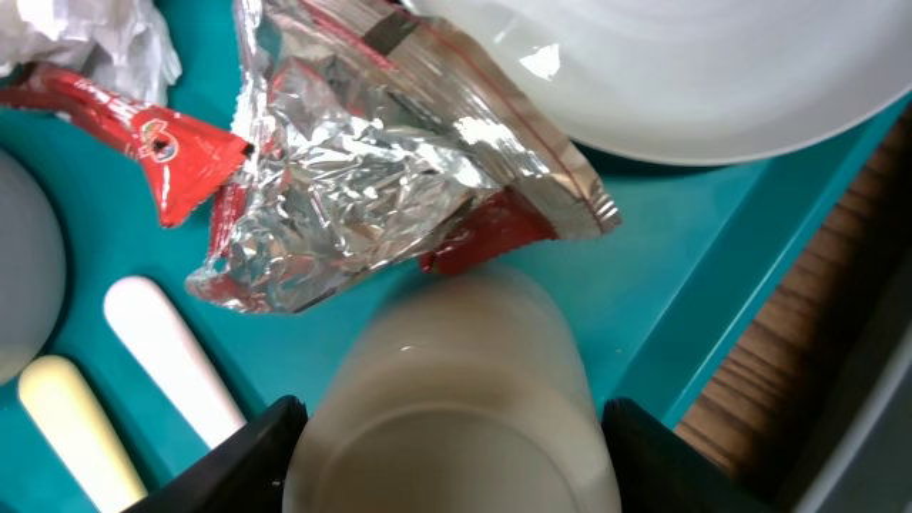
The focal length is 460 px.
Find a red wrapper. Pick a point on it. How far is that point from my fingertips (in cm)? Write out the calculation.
Where the fingertips would meet: at (450, 424), depth ≈ 9.5 cm
Red wrapper: at (191, 154), depth ≈ 14.4 cm
Ahead = object depth - fingertip depth = 14.4 - 9.5 = 4.9 cm
Right of the fingertips ≈ -8.2 cm
Down from the fingertips ≈ -6.6 cm
Straight-line distance = √(ahead² + right² + down²) = √(4.9² + (-8.2)² + (-6.6)²) = 11.6 cm
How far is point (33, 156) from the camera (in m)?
0.17
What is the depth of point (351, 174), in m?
0.11
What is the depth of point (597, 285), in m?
0.15
